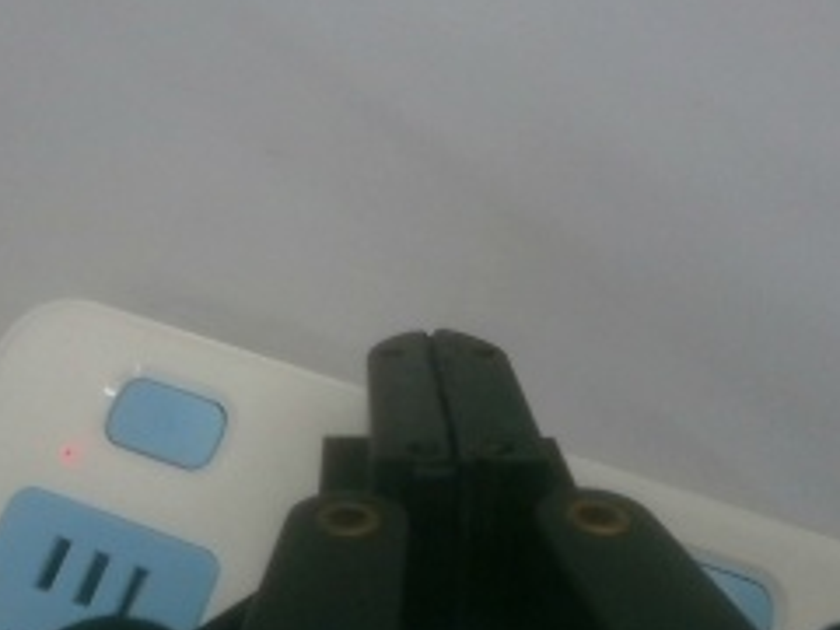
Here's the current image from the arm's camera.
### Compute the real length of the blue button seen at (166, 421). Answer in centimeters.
1.8 cm

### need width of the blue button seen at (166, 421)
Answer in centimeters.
1.1 cm

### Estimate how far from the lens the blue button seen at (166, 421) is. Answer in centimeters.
12.0 cm

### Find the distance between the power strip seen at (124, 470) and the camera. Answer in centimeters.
11.7 cm

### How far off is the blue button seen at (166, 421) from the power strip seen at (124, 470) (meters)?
0.010 m

